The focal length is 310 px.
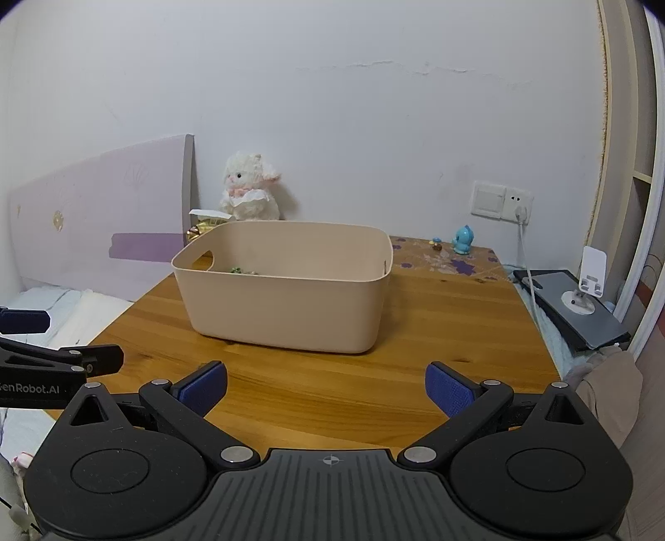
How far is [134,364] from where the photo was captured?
0.375 m

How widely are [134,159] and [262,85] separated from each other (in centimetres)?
47.7

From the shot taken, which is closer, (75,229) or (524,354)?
(524,354)

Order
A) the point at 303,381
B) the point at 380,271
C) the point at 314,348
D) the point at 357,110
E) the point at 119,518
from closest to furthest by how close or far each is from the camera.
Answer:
the point at 119,518
the point at 303,381
the point at 314,348
the point at 380,271
the point at 357,110

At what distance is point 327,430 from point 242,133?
0.773m

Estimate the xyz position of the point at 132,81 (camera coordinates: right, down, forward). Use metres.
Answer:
(-0.660, -0.703, 0.687)

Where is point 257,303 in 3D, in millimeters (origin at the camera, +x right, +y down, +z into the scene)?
(-90, 12, 369)

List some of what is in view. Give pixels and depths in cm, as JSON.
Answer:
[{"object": "wooden table", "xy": [449, 333], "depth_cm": 45.5}, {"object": "blue figurine", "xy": [462, 240], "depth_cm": 70.6}, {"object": "white plush lamb", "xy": [250, 192], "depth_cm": 71.7}, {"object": "beige plastic bin", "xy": [287, 308], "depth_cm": 36.6}, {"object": "phone stand", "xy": [586, 286], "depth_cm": 51.3}]

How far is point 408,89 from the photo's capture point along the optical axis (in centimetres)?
62.1

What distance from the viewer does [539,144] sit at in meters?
0.604

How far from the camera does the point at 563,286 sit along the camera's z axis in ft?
2.143

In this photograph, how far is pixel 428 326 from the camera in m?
0.471

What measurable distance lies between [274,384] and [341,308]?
125 millimetres

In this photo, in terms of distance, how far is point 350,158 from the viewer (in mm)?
742

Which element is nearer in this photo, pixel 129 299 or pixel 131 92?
pixel 131 92

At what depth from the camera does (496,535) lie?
0.033 metres

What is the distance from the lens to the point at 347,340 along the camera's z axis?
1.263ft

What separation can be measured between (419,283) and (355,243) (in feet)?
0.529
